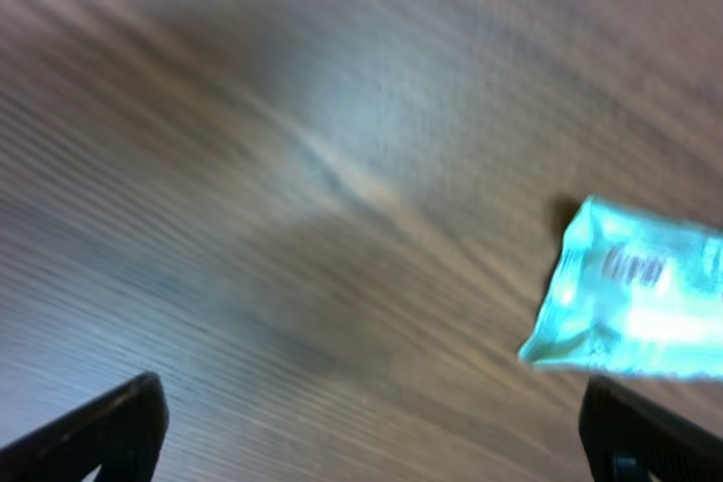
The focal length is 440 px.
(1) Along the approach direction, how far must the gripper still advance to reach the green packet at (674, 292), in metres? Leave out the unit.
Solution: 0.114
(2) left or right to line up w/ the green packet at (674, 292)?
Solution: right
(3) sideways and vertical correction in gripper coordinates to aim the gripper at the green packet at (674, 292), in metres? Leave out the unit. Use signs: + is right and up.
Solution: (0.151, -0.042)
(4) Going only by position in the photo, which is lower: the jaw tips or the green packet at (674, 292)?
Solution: the jaw tips
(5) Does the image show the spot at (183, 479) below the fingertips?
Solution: yes
